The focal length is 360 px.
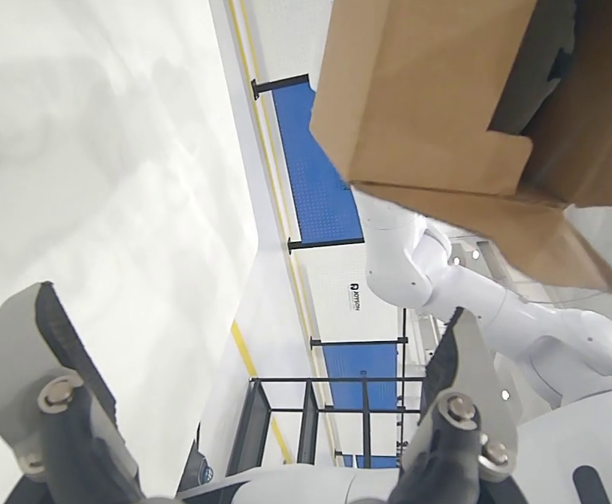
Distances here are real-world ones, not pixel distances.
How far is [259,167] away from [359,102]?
9.981 feet

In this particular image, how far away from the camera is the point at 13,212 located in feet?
0.629

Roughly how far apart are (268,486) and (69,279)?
1.424ft

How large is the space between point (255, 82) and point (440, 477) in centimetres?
316.3

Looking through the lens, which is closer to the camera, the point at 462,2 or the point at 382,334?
the point at 462,2

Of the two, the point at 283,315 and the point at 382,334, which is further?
the point at 382,334

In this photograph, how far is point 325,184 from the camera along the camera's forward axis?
128.96 inches

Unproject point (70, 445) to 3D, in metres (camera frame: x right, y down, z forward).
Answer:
(-0.043, 0.035, 0.058)

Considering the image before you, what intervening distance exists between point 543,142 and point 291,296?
349.3 cm

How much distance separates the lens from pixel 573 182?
0.421ft

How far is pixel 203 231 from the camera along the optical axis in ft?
1.537

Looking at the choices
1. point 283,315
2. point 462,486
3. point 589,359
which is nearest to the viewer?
point 462,486

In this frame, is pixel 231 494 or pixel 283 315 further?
pixel 283 315

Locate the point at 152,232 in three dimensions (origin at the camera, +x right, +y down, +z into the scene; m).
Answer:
(-0.149, -0.020, 0.342)

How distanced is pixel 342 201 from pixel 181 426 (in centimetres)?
307.5

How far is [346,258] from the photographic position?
3.645m

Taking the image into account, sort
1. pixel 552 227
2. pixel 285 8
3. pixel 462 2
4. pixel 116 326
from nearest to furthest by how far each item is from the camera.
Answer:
1. pixel 462 2
2. pixel 552 227
3. pixel 116 326
4. pixel 285 8

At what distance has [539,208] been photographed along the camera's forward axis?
0.132 m

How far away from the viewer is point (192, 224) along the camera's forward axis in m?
0.433

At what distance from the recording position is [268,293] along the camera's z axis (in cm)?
287.5

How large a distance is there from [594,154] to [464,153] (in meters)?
0.042

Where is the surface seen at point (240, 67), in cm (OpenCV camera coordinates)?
(-48.9, -138.2, 279.7)

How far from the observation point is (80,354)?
81 mm
